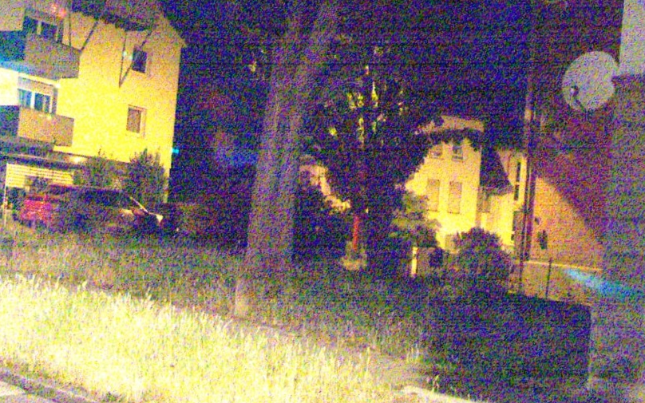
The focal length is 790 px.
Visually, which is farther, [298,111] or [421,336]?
[298,111]

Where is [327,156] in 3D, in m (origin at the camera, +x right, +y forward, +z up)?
(0.15, 22.23, 1.23)

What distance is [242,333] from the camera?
28.6 ft

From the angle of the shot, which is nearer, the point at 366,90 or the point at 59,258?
the point at 59,258

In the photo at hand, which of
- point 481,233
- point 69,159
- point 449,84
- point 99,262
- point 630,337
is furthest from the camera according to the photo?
point 481,233

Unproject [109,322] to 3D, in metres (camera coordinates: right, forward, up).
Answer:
(-2.00, 7.40, -1.09)

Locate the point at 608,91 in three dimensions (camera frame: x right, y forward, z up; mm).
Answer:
(2921, 8052, 1079)

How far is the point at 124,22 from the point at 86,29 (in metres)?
1.60

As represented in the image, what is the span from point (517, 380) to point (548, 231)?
14477 millimetres

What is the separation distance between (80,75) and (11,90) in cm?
346

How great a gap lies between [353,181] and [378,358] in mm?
13998

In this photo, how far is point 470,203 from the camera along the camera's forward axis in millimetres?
42428

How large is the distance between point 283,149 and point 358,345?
4133 millimetres

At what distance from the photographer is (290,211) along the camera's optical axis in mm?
12087

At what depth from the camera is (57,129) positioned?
31061 millimetres

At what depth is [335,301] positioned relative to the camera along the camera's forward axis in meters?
11.2

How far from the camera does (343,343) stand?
884cm

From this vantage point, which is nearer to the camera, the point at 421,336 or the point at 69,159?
the point at 421,336

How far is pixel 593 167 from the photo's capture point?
20219 mm

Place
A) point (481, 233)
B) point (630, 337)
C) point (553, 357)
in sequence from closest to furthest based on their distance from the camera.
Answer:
point (630, 337) < point (553, 357) < point (481, 233)

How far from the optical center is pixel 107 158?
31.1 metres

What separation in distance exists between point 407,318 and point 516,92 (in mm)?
41581

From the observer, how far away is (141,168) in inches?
1282
